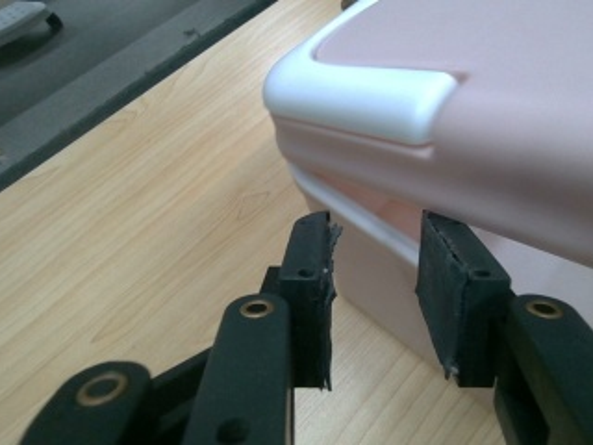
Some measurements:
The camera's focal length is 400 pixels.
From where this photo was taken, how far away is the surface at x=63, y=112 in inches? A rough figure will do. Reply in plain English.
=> Somewhere near 54 inches.
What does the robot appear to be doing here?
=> The gripper seems to be reaching for the edge of a pink container's lid, perhaps to open or close it.
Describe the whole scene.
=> Two black gripper fingers reach in from the bottom of the view, over a table with a light wood-grain surface. In front of them is a pale pink container with a white piece on its upper edge and a gap beneath its top. A dark grey area is visible beyond the table in the upper left.
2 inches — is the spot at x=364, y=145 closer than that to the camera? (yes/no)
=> No
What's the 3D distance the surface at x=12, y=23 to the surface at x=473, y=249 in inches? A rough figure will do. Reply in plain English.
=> ~75 inches
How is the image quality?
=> Soft and slightly grainy, with moderate indoor light.
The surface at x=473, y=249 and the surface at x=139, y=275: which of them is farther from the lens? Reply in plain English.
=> The surface at x=139, y=275 is the farther one.
